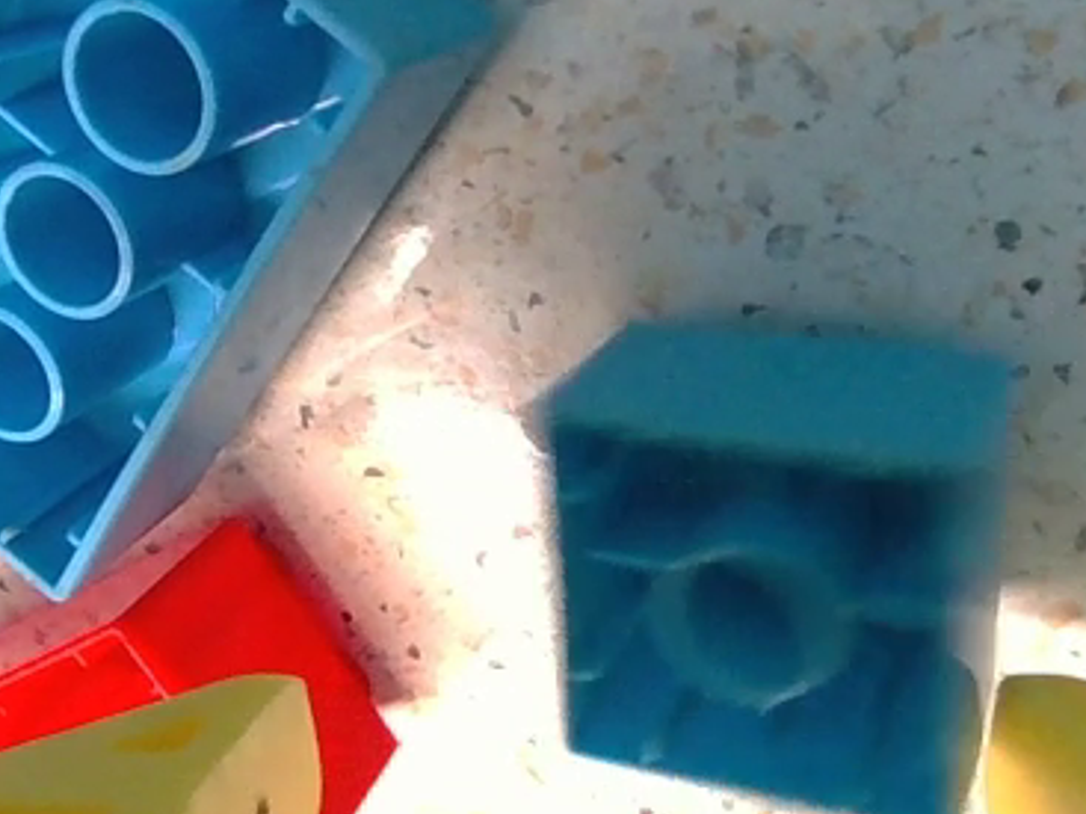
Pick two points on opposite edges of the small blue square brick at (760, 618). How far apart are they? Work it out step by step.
Actual span ≈ 3.7 cm
Edges: (747, 793), (783, 329)
Apparent span = √((783 - 747)² + (793 - 329)²) = 465 px
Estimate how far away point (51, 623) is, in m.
0.124
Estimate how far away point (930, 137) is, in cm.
9.1
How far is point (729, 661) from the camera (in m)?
0.084
